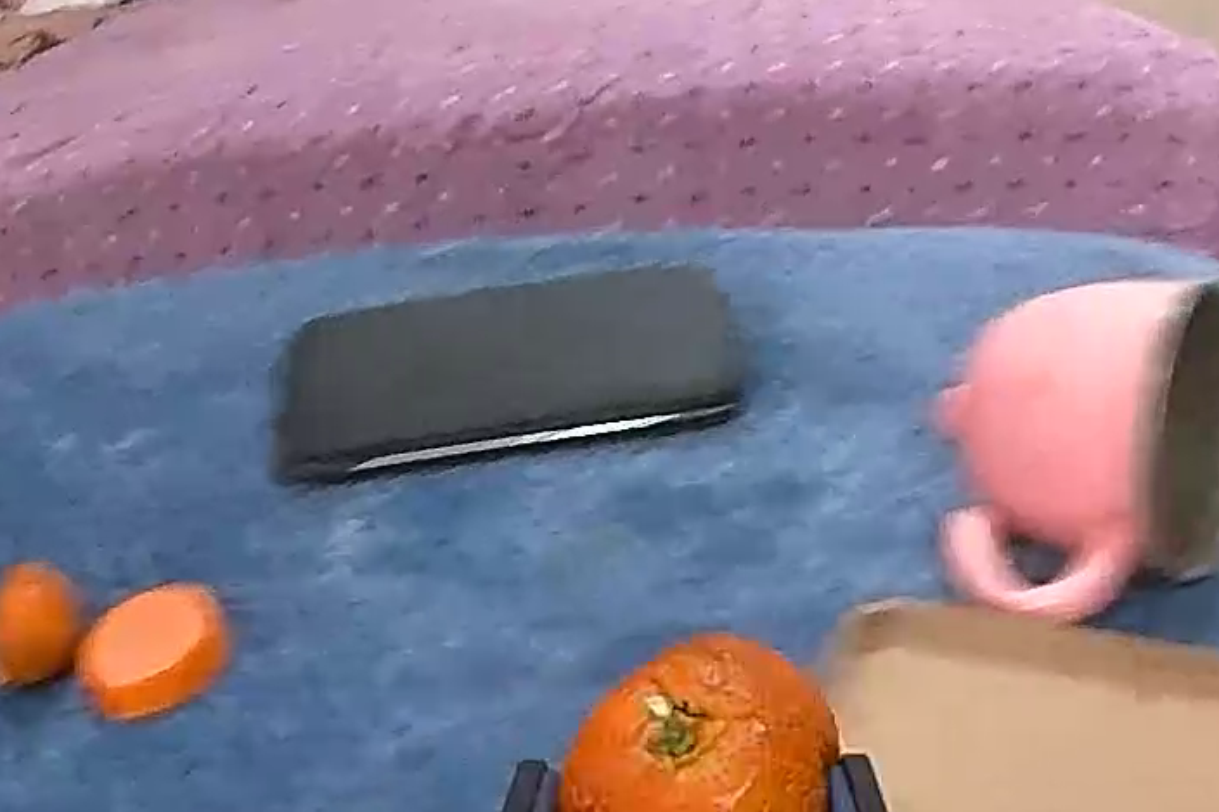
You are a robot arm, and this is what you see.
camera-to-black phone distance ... 34.8 centimeters.
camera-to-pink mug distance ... 24.1 centimeters.
